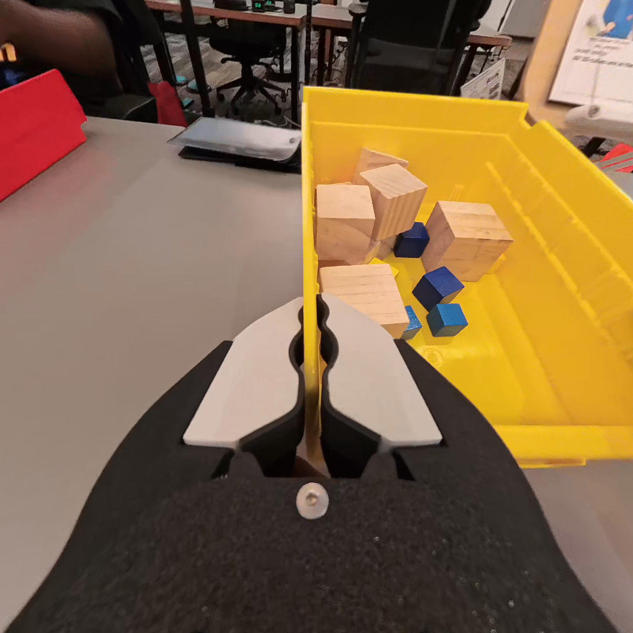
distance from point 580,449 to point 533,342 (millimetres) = 110
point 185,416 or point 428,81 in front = point 185,416
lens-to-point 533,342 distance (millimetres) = 222
